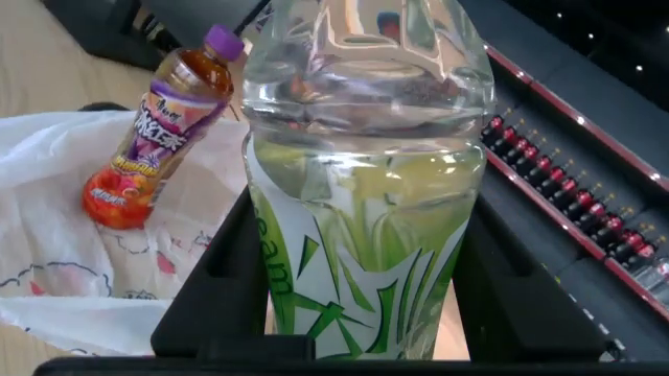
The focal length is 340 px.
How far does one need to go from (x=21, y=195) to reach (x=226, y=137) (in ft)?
0.740

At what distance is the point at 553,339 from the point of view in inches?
2.58

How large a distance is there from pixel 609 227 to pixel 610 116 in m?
0.930

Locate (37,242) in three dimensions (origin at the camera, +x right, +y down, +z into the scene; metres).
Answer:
(-0.250, 0.047, 0.293)

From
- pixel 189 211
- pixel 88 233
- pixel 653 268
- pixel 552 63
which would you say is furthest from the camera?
pixel 552 63

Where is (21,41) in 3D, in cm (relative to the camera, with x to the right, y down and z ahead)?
(-45.1, -21.3, 50.3)

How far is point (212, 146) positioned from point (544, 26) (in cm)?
304.7

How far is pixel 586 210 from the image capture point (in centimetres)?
184.6

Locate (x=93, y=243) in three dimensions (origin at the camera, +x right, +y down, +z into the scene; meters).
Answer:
(-0.231, 0.055, 0.334)

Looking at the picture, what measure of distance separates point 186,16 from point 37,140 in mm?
399

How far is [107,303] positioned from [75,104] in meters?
0.349

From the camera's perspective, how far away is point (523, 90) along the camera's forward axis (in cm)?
237.6

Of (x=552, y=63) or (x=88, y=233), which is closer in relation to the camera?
(x=88, y=233)

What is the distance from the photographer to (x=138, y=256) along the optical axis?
14.34 inches

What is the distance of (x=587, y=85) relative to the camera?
2371 millimetres

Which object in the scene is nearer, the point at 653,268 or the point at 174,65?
the point at 174,65

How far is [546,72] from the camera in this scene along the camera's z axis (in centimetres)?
248.8

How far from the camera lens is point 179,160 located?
0.352m

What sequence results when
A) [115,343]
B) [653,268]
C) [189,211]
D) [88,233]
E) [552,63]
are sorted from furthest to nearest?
[552,63] > [653,268] > [189,211] > [88,233] > [115,343]

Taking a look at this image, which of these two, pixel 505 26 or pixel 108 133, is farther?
pixel 505 26

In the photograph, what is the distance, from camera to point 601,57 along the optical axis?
2.439 m

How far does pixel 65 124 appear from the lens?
0.338 meters

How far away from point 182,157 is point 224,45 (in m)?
0.119
